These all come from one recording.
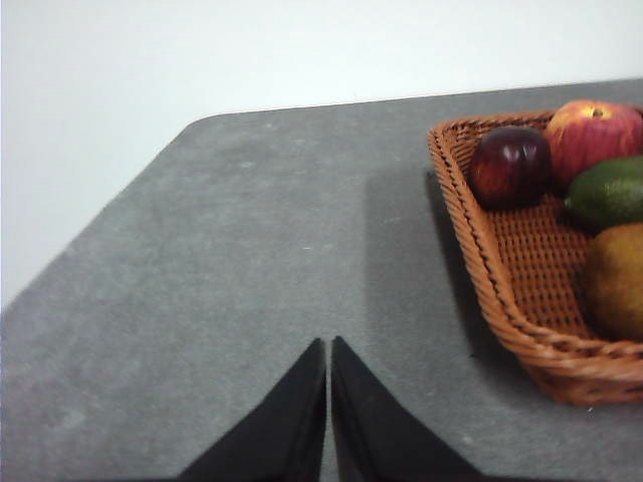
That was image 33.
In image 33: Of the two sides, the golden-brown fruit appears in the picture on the right.
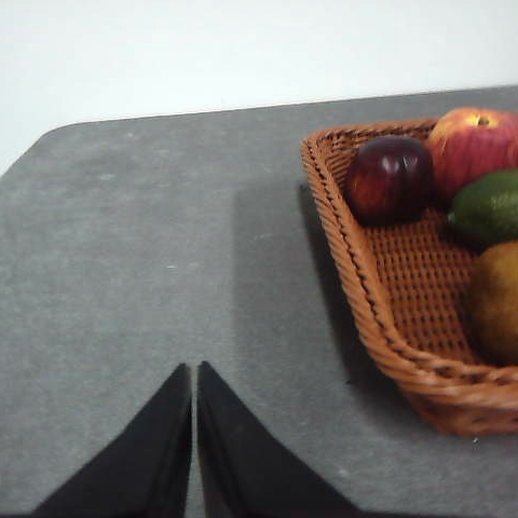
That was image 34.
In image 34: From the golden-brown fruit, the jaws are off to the left as seen in the photo.
